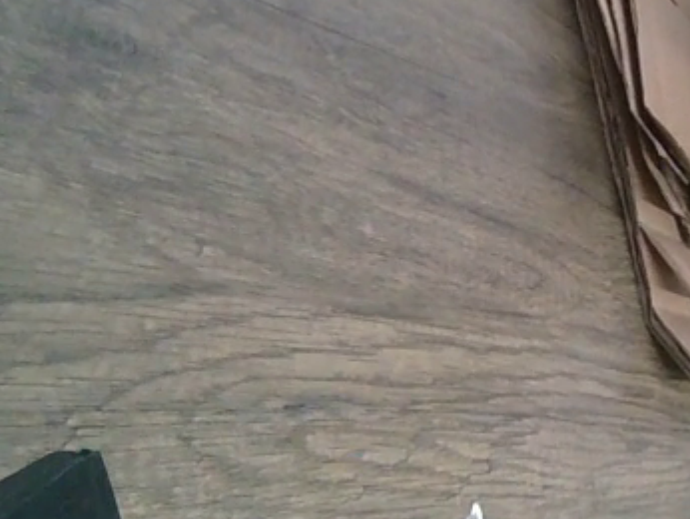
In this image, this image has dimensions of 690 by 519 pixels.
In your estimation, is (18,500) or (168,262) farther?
(168,262)

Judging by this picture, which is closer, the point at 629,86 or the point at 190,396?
the point at 190,396

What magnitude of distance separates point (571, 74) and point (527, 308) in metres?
0.19

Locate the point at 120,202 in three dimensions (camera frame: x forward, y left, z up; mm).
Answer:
(268, 72, 19)

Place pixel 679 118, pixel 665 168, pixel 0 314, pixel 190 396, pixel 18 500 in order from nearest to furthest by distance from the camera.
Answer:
pixel 18 500
pixel 0 314
pixel 190 396
pixel 665 168
pixel 679 118

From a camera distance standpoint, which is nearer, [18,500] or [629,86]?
[18,500]

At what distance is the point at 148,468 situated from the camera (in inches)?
9.63

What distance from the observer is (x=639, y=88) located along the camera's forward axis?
1.513 feet

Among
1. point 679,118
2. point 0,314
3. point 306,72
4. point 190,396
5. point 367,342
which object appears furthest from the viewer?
point 679,118

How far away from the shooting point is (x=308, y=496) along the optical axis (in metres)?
0.27

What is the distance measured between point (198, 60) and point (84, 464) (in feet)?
0.77

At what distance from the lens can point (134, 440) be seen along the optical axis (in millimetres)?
245

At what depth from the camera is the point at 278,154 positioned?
12.44 inches

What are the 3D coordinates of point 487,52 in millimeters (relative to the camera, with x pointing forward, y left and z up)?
(437, -82, 119)

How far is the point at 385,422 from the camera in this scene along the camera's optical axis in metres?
0.30

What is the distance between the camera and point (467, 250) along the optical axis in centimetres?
36.7

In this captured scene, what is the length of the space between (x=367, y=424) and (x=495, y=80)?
0.23 m

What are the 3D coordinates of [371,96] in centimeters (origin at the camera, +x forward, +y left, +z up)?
(36.2, -1.3, 7.6)

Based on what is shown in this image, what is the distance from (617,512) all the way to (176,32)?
291 millimetres

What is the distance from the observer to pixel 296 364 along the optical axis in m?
0.29

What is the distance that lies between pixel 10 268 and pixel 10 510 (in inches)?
6.76

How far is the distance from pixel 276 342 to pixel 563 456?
0.16m

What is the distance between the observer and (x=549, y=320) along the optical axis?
1.271 feet
